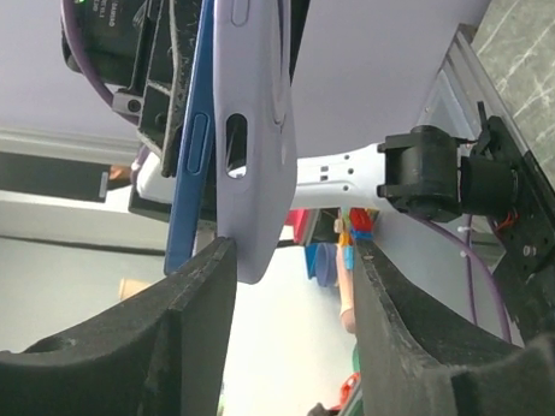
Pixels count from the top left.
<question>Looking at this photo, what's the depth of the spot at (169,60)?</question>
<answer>~22.7 cm</answer>
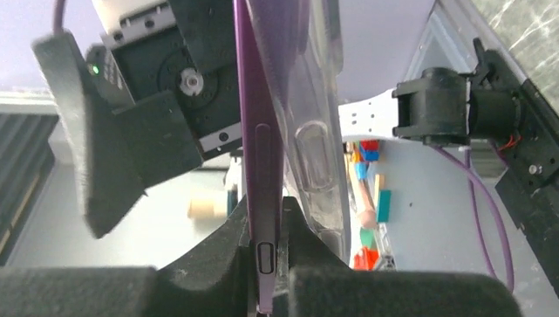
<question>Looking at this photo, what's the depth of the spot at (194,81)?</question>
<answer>~23.4 cm</answer>
